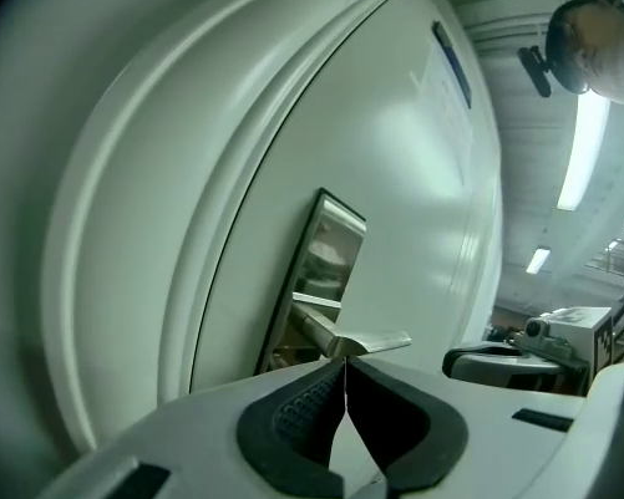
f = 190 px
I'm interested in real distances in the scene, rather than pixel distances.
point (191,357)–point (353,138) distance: 26 cm
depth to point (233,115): 12 cm
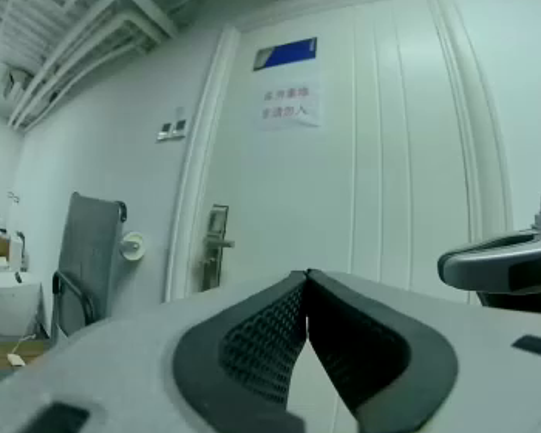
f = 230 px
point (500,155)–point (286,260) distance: 67 cm
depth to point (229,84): 91 cm
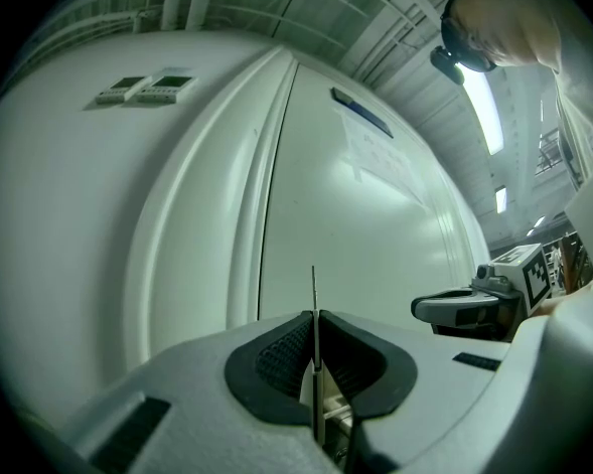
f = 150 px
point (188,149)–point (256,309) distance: 17 cm
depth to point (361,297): 19 cm
